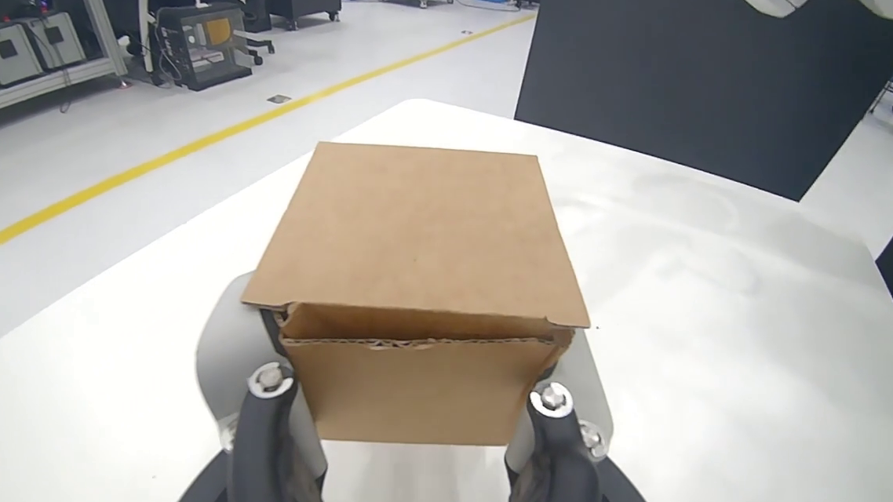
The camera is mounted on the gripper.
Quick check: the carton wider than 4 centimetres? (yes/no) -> yes
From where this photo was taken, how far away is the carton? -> 9.4 centimetres
